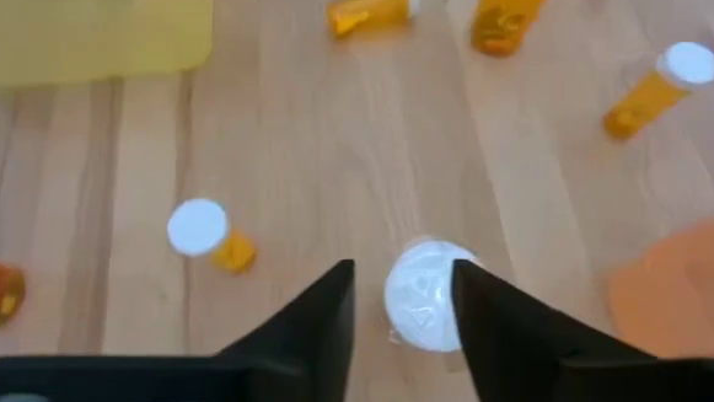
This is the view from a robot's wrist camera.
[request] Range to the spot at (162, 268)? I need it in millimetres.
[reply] It's about 232 millimetres away.
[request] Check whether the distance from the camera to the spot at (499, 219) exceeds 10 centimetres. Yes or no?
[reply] Yes
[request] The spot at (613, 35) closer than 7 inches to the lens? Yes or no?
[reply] No
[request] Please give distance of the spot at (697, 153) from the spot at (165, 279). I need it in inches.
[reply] I'd say 13.4 inches.
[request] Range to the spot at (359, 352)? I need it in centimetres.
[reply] 21.4 centimetres, roughly.
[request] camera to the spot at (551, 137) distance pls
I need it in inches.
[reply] 10.1 inches, roughly.
